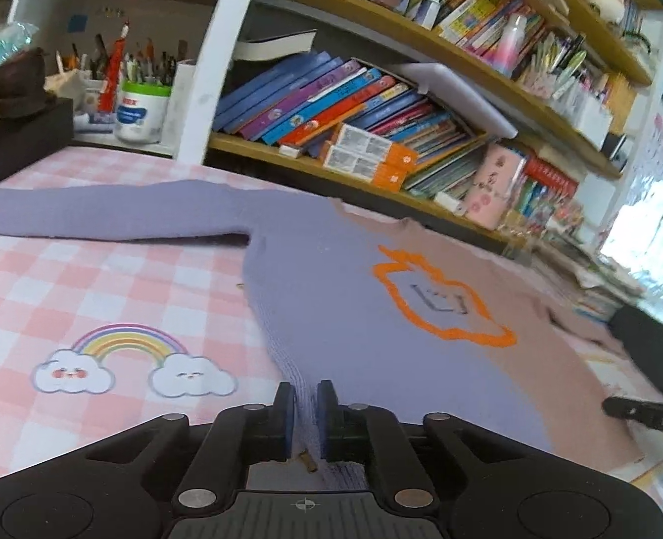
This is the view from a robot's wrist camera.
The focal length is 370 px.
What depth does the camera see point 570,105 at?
57.4 centimetres
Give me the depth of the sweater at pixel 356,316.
25.1 centimetres
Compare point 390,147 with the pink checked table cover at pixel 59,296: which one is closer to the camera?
The pink checked table cover at pixel 59,296
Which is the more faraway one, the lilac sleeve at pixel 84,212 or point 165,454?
The lilac sleeve at pixel 84,212
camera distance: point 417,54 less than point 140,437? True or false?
False
